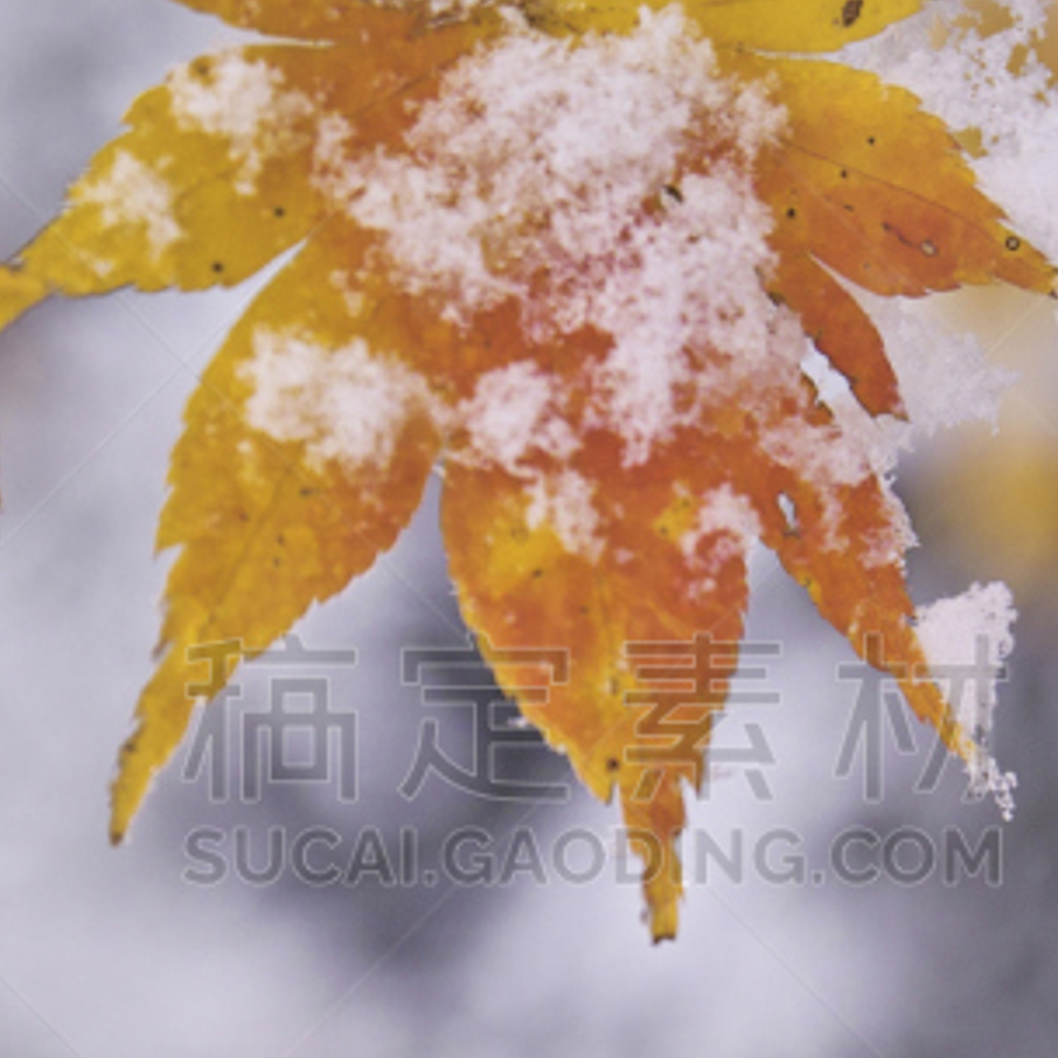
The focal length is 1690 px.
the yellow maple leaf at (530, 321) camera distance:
9.2 cm
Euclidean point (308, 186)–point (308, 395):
1.1 cm
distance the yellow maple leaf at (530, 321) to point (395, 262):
0.8 cm
